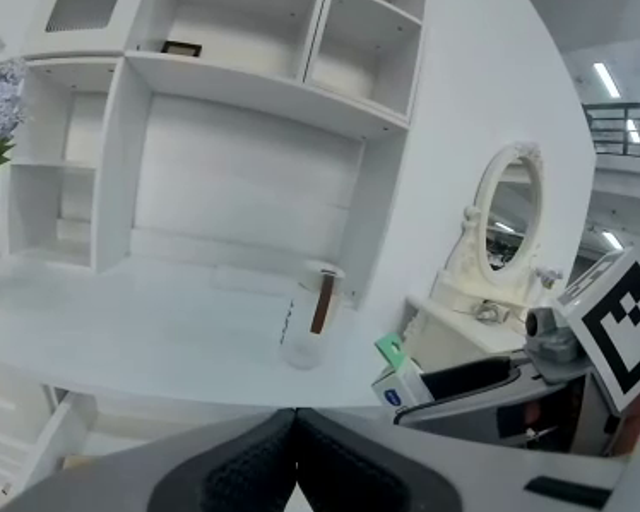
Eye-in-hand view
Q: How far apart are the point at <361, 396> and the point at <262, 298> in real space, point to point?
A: approx. 349 mm
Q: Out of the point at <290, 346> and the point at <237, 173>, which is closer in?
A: the point at <290, 346>
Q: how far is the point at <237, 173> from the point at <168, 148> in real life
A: approx. 223 mm
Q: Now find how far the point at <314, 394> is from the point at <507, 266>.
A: approx. 1415 mm
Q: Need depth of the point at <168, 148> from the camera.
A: approx. 674 mm
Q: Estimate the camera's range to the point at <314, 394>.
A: approx. 321 mm
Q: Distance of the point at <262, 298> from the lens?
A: approx. 608 mm
